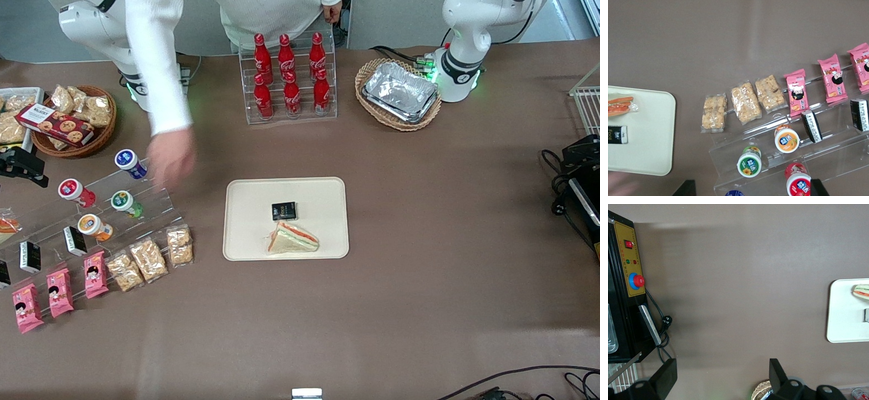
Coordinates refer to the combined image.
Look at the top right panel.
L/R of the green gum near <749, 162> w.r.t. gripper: Left
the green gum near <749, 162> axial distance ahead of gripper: 27.9 cm
